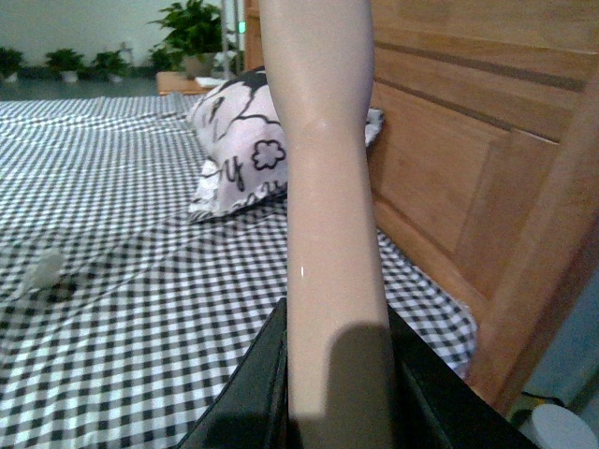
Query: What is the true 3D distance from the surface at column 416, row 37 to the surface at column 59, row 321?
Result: About 64.9 cm
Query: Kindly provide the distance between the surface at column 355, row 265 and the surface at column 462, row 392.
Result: About 3.2 cm
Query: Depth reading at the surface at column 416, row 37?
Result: About 57.7 cm
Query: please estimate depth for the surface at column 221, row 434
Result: About 6.0 cm
